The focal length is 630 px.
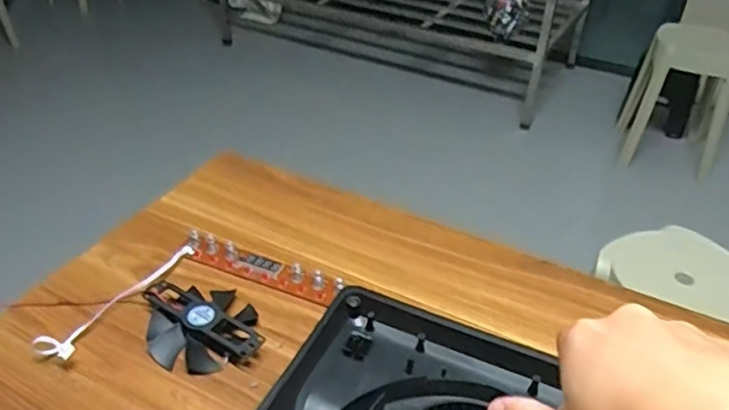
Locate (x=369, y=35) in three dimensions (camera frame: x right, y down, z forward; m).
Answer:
(0.020, -0.736, 2.731)

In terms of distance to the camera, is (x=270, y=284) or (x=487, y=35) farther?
(x=487, y=35)

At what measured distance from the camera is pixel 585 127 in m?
2.42

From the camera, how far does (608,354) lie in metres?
0.26

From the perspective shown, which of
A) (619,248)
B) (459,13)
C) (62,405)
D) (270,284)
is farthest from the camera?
(459,13)

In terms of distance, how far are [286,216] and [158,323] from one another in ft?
0.75

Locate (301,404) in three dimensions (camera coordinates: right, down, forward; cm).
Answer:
(-5.1, 16.3, 51.3)

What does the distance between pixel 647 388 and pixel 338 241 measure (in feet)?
1.72

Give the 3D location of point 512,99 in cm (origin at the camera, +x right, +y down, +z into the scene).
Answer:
(58.7, -41.9, 252.5)

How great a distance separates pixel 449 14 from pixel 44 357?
7.445ft

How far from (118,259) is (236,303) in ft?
0.52

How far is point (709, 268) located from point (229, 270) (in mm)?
919

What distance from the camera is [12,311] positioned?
0.61 meters

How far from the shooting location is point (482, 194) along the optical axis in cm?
258.2

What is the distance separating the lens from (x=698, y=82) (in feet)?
7.82

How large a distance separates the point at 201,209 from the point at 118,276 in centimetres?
13.5

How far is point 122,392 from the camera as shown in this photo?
56.2cm

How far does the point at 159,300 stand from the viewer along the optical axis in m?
0.61

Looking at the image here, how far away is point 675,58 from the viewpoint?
2.03 metres

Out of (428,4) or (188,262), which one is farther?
(428,4)

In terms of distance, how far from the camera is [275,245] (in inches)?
28.80

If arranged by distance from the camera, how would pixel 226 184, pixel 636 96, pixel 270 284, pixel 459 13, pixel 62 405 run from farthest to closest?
pixel 459 13, pixel 636 96, pixel 226 184, pixel 270 284, pixel 62 405

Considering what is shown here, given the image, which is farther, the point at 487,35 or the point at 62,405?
the point at 487,35
